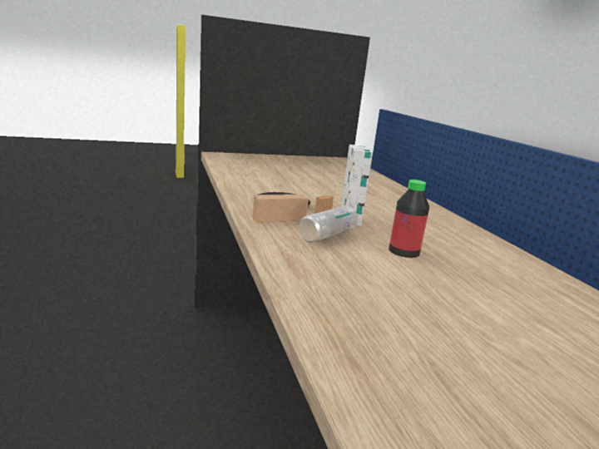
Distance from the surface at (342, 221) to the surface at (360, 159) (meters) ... 0.147
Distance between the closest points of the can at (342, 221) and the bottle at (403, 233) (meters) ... 0.086
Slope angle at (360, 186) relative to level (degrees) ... 90
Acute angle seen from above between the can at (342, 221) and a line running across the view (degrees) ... 48
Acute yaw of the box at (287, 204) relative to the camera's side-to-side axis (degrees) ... 22
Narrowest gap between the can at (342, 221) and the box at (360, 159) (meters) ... 0.019
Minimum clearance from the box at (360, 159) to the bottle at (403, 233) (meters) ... 0.116
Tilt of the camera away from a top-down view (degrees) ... 71
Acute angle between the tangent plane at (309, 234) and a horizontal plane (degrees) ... 90
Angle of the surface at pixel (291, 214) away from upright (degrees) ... 0
